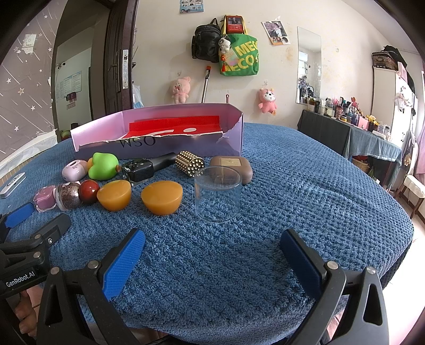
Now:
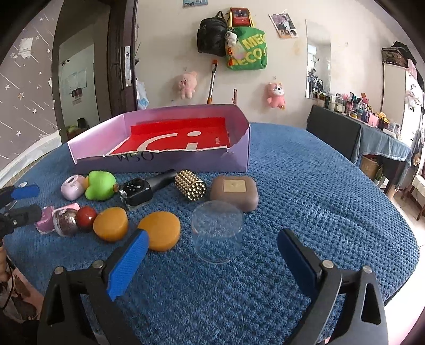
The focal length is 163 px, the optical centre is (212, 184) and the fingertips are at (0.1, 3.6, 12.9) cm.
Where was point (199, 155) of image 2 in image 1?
[196, 140]
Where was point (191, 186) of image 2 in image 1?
[191, 161]
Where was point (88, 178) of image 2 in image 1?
[92, 159]
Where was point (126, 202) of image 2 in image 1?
[129, 178]
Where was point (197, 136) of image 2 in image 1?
[192, 132]
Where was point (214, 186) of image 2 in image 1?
[212, 163]
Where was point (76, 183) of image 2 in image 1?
[78, 165]
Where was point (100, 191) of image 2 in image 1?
[103, 170]
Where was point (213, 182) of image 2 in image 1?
[210, 161]
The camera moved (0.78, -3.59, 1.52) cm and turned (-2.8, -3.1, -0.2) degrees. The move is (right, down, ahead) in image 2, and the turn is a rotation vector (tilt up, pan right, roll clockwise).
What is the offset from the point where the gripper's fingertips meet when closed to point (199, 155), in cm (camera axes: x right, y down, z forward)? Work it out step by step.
Match in image 1: (196, 140)
Lens distortion: small
Without the rotation = (196, 140) rotated by (2.8, 3.1, 0.2) degrees = (205, 131)
Shift in y = 131 - 155 = -24 px
Pixels from centre = 131 - 184 = -53 px
Depth = (focal length * move down - pixels from centre * move ahead) / shift = (163 * (-3.59) - (-53) * 1.52) / (-24) = (-585.17 - (-80.56)) / (-24) = -504.61 / (-24) = 21.0 cm
Right of the camera = (x - centre x) * depth / focal length = (199 - 212) * 21.0 / 163 = -1.7 cm
Down from the camera = (y - centre y) * depth / focal length = (155 - 184) * 21.0 / 163 = -3.7 cm
Offset = (right, down, depth) - fingertips = (-1.7, -3.7, 21.0) - (0.1, 3.6, 12.9) = (-1.8, -7.3, 8.1) cm
Between the fingers? no
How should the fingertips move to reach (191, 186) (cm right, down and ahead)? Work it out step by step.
Match in image 1: (191, 161)
Lens distortion: small
Without the rotation = (191, 161) rotated by (2.8, 3.1, 0.2) degrees = (200, 153)
Shift in y = 153 - 186 = -33 px
Pixels from centre = 153 - 184 = -31 px
Depth = (focal length * move down - pixels from centre * move ahead) / shift = (163 * (-3.59) - (-31) * 1.52) / (-33) = (-585.17 - (-47.12)) / (-33) = -538.05 / (-33) = 16.3 cm
Right of the camera = (x - centre x) * depth / focal length = (191 - 212) * 16.3 / 163 = -2.1 cm
Down from the camera = (y - centre y) * depth / focal length = (186 - 184) * 16.3 / 163 = 0.2 cm
Offset = (right, down, depth) - fingertips = (-2.1, 0.2, 16.3) - (0.1, 3.6, 12.9) = (-2.2, -3.4, 3.4) cm
Between the fingers? no
